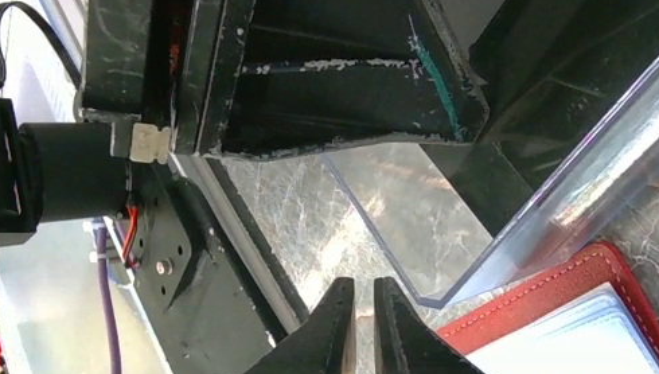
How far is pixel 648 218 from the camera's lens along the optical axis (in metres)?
0.15

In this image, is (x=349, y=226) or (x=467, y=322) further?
(x=349, y=226)

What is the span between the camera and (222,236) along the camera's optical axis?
335 mm

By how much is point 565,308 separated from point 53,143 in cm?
30.7

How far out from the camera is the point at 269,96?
13.4cm

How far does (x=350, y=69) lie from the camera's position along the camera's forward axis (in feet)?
0.45

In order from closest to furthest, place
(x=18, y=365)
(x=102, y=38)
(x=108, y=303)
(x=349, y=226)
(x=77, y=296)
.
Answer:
(x=102, y=38) → (x=349, y=226) → (x=108, y=303) → (x=77, y=296) → (x=18, y=365)

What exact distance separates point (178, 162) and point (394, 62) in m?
0.25

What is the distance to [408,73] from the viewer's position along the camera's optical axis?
14.2 cm

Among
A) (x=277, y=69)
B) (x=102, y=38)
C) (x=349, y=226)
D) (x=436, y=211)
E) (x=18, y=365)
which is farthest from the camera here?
(x=18, y=365)

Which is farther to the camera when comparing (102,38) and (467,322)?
(467,322)

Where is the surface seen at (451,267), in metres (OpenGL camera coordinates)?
(0.044, -0.029, -0.207)

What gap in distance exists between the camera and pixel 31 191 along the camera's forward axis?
13.58 inches

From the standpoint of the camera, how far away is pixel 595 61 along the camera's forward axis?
15.7 centimetres

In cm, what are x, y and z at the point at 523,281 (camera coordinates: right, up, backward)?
(6.1, -3.0, -17.8)

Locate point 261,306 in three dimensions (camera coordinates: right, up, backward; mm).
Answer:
(-35, -64, -309)

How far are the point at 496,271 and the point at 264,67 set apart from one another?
0.09 metres

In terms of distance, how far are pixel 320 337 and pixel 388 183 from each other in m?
0.14

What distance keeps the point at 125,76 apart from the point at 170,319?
0.30 m

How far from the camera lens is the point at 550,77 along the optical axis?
0.554 feet

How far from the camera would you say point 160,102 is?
11.7cm

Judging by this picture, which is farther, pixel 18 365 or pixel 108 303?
pixel 18 365

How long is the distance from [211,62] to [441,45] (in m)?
0.06
